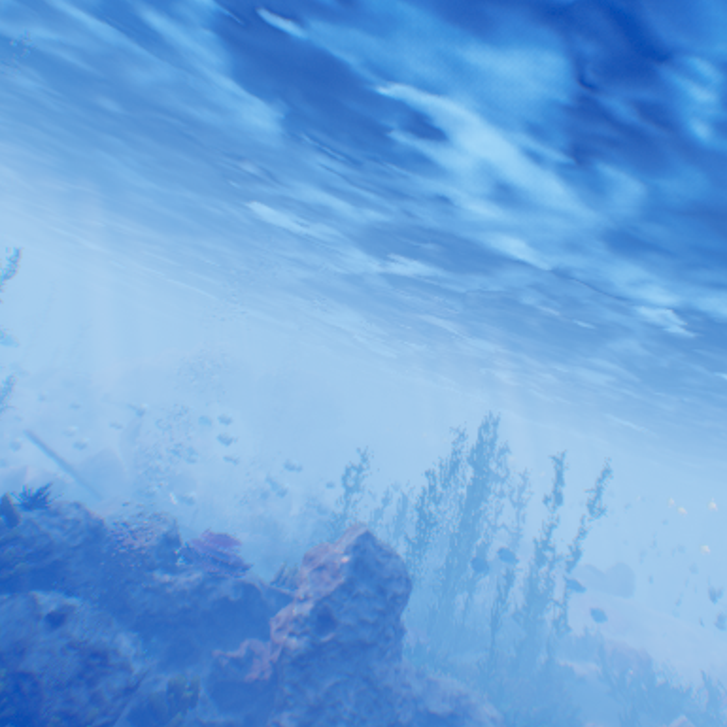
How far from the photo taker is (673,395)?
27.0 m

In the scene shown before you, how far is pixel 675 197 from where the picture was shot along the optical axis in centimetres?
1102

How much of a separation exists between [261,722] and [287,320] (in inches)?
1501

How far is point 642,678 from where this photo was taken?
2247 centimetres

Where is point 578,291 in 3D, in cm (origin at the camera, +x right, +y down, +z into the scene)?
(683, -230, 1821)

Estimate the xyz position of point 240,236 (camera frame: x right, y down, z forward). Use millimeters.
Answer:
(-5293, -5744, 27356)

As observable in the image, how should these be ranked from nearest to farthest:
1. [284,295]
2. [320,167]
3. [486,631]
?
1. [320,167]
2. [486,631]
3. [284,295]

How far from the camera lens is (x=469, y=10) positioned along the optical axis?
839 cm

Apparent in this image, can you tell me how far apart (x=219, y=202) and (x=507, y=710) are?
19363mm

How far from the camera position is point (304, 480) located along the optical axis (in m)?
46.4

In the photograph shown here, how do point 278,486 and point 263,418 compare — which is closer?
point 278,486

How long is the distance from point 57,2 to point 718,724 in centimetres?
2888

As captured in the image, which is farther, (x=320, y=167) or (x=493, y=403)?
(x=493, y=403)

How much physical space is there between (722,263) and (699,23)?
7.43 meters

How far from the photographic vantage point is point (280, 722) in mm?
11087

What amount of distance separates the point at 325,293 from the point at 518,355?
10805mm

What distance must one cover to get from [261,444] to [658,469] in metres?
39.4

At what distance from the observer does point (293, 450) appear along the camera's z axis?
51888 mm

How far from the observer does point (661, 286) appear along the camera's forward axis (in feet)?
50.5

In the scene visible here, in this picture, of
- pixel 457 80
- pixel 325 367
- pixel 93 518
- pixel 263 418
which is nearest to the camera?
pixel 457 80

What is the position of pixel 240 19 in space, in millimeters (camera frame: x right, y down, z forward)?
(-2222, -6366, 10970)

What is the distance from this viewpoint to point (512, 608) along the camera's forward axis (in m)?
30.1

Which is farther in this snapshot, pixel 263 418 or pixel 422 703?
pixel 263 418
